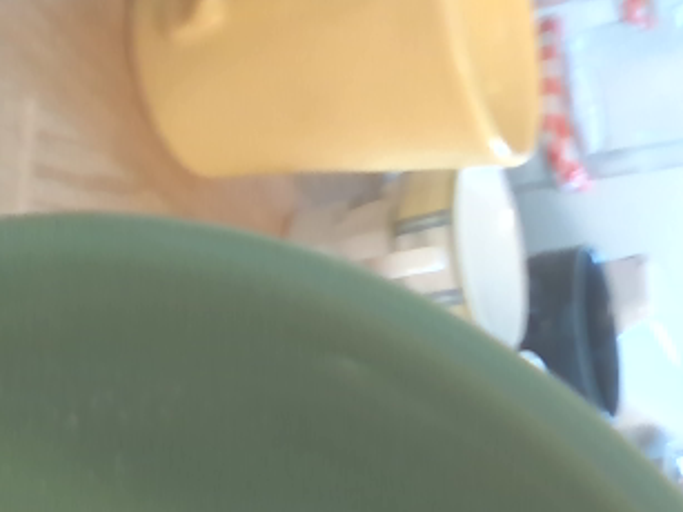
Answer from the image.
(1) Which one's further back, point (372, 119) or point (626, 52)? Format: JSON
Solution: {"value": "point (626, 52)"}
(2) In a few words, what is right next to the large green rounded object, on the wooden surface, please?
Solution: a yellow mug
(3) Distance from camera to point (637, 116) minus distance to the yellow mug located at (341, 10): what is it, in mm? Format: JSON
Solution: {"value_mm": 303}
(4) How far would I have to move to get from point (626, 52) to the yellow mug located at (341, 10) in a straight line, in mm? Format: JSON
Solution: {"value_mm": 326}
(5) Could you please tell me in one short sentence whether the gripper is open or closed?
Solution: The gripper can't be seen in this photo, so I can't tell.
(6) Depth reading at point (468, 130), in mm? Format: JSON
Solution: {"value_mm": 403}
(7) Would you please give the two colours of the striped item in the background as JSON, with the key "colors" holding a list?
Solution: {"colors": ["red", "white"]}
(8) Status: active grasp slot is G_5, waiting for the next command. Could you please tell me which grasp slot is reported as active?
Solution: G_5
